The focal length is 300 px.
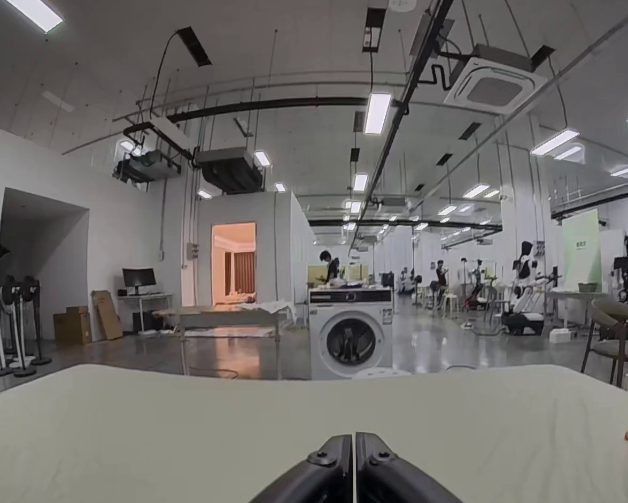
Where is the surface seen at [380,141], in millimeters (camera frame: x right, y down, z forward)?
(1868, -3332, 8651)

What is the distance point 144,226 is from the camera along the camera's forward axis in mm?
6347

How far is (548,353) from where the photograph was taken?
110.71 inches

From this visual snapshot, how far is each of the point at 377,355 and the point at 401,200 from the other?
22.788 ft

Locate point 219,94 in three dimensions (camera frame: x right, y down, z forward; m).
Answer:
(-2.167, -3.546, 6.185)

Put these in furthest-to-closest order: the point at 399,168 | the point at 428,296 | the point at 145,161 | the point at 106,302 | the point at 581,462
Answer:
the point at 399,168 → the point at 428,296 → the point at 145,161 → the point at 106,302 → the point at 581,462

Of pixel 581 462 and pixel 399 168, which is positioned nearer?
pixel 581 462

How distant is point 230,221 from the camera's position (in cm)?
730.9

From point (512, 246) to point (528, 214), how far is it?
0.91m

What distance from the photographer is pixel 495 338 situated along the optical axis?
3964 millimetres

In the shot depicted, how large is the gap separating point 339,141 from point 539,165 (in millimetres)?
5659

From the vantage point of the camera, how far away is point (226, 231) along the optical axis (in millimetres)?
7584

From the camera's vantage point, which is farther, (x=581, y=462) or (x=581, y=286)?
(x=581, y=286)

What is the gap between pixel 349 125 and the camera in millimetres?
8107

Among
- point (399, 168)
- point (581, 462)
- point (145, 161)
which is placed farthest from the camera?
point (399, 168)

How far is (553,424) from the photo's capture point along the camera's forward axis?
0.44m

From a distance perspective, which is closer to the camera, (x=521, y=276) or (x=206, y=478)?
(x=206, y=478)

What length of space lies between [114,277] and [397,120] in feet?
19.56

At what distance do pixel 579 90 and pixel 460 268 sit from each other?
554.4 cm

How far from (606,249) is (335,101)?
5117mm

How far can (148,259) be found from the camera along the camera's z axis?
6.39 m

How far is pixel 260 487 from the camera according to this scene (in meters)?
0.38

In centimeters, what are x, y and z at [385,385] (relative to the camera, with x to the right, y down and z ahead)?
(21.5, 40.9, 85.4)
